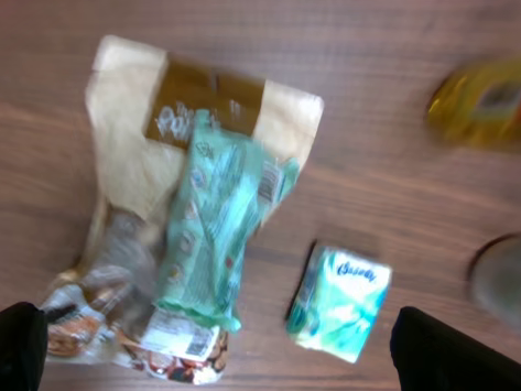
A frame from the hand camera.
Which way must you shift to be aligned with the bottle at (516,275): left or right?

Right.

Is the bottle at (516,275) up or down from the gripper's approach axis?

Down.

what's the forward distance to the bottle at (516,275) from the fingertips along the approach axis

4.7 in.

